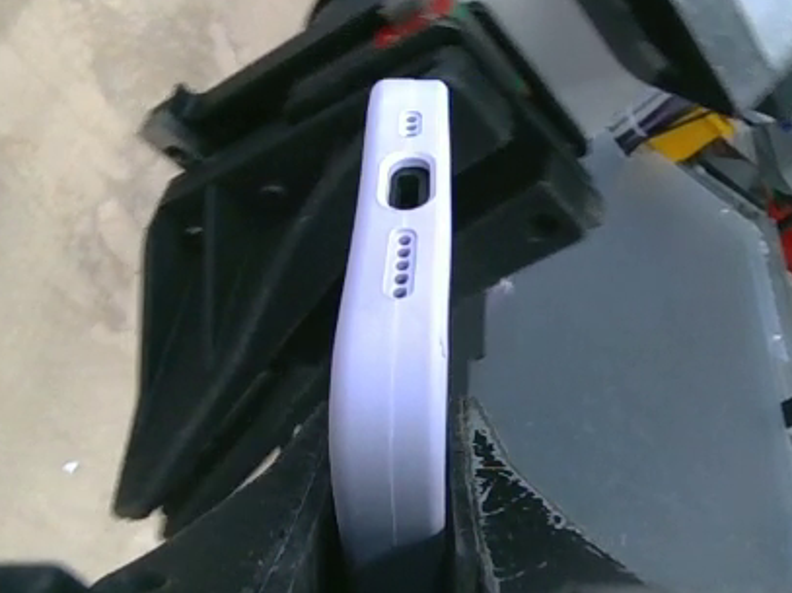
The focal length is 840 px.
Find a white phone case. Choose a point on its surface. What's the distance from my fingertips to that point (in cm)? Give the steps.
Where the fingertips would meet: at (406, 416), depth ≈ 14.8 cm
White phone case: at (388, 383), depth ≈ 8.7 cm
Forward = object depth − fingertip depth = 8.7 − 14.8 = -6.1 cm
Right of the fingertips ≈ 0.1 cm
Down from the fingertips ≈ -1.4 cm
Total distance = √(forward² + right² + down²) = √((-6.1)² + 0.1² + (-1.4)²) = 6.3 cm
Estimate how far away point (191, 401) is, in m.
0.179
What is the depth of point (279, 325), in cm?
18.1
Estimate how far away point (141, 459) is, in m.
0.184
